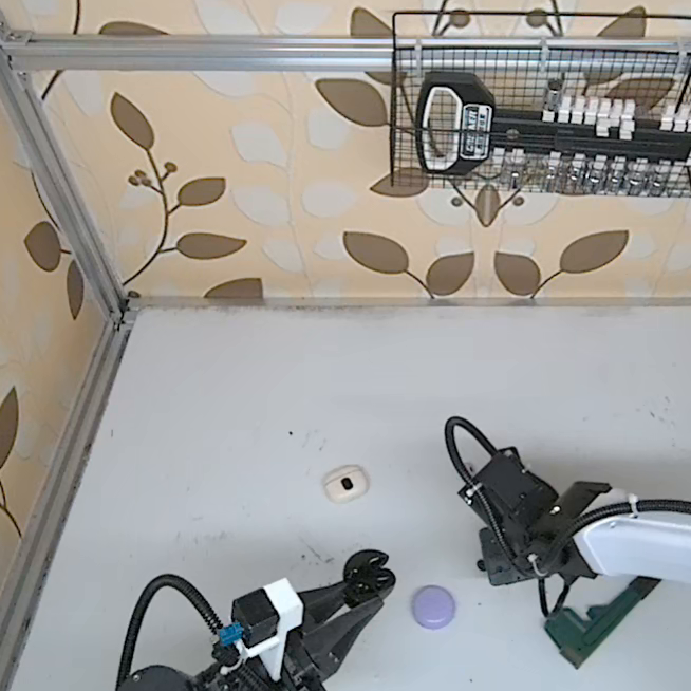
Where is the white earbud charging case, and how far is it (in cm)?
(341, 485), 99.1 cm
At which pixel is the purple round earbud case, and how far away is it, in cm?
(433, 608), 90.1 cm
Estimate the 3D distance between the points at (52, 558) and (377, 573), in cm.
50.6
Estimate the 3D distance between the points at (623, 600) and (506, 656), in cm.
15.2
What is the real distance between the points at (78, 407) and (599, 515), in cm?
85.1
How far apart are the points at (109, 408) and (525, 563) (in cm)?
69.5
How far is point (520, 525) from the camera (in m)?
0.743
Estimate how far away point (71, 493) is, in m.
1.032
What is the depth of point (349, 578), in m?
0.685
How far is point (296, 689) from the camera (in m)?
0.628
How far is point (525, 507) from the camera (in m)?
0.749
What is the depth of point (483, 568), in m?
0.853
